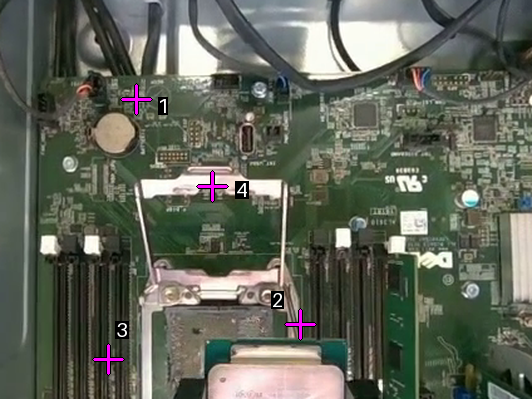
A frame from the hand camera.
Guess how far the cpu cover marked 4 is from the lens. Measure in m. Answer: 0.242 m.
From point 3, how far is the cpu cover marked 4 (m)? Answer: 0.098 m.
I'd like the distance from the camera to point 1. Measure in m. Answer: 0.246 m.
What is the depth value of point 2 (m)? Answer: 0.237 m.
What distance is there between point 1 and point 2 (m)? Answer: 0.136 m.
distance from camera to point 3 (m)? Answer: 0.236 m.
